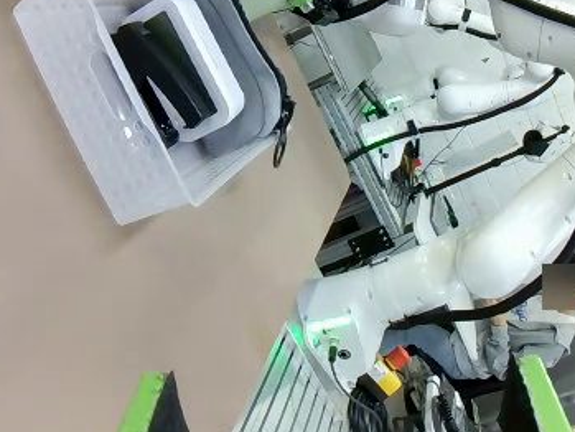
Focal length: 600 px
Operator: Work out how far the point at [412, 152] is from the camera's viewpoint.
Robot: about 237.0 cm
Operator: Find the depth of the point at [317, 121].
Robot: about 104.6 cm
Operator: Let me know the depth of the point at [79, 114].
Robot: about 42.5 cm
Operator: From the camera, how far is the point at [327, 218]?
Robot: about 88.7 cm
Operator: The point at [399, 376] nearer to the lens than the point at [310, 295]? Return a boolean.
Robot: false
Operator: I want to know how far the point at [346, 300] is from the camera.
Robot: about 97.2 cm
